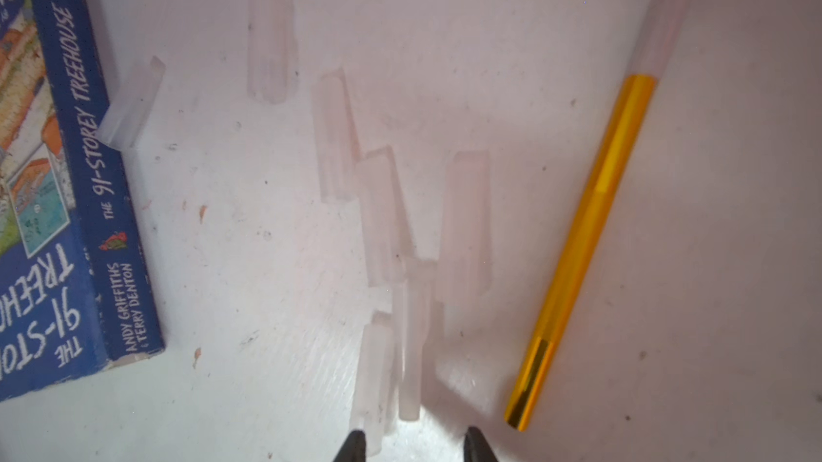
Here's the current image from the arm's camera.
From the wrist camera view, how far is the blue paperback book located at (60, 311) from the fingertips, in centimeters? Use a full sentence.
Distance from the claw tips to the blue paperback book located at (60, 311) is estimated at 18.0 centimeters.
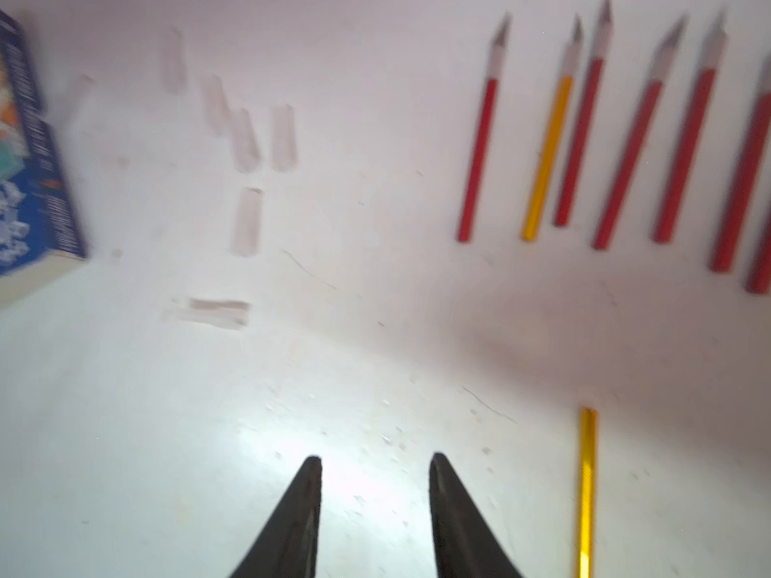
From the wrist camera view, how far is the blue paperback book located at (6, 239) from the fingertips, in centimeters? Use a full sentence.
Distance from the claw tips to the blue paperback book located at (6, 239) is estimated at 27.6 centimeters.
